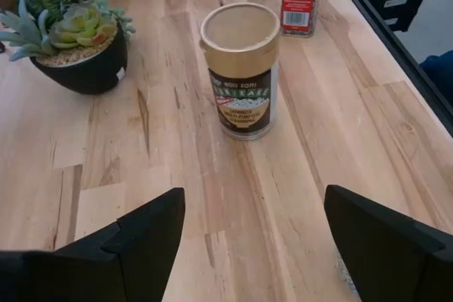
Question: Which way, right or left in the camera's view, would the potted plant at pixel <72, 41> move if kicked on the side turned away from the tan-topped jar at pixel <240, 26>?
Answer: Right

Question: If the potted plant at pixel <72, 41> were shoved straight toward the tan-topped jar at pixel <240, 26>, which way would it slide in the camera's view, left or right?
Answer: Right

